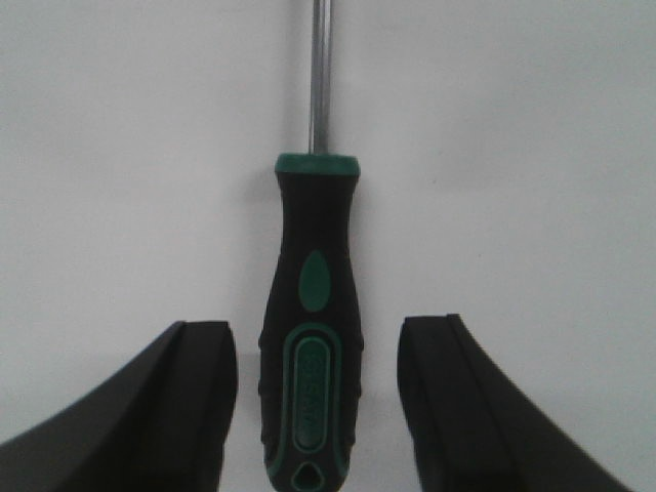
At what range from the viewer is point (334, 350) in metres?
0.14

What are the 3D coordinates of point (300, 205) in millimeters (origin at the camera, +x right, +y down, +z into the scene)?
(-4, -5, 139)

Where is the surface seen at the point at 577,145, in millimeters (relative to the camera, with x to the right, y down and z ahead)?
(88, -27, 172)

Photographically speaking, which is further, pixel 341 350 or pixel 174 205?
pixel 174 205

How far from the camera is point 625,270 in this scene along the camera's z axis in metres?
0.18

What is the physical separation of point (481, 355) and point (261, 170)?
0.10 meters

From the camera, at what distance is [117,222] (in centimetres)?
16.8

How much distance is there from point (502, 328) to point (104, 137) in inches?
5.84

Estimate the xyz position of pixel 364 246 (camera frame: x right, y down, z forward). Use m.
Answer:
(0.017, 0.007, 0.174)

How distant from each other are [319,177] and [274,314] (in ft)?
0.13

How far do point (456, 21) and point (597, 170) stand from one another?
6.9 cm

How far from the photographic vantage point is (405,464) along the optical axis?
180 mm

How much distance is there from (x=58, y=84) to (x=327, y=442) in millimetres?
138

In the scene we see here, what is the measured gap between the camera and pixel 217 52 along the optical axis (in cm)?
16.4

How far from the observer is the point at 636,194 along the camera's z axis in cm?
17.5

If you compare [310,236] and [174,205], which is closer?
[310,236]

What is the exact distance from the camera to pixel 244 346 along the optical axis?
6.81 inches

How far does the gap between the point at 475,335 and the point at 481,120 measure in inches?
2.90

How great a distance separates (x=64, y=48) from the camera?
0.16 m

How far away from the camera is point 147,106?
0.541ft

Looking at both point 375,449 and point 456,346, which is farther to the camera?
point 375,449

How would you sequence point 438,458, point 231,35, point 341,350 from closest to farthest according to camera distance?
point 438,458 → point 341,350 → point 231,35

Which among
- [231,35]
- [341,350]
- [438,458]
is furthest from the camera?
[231,35]
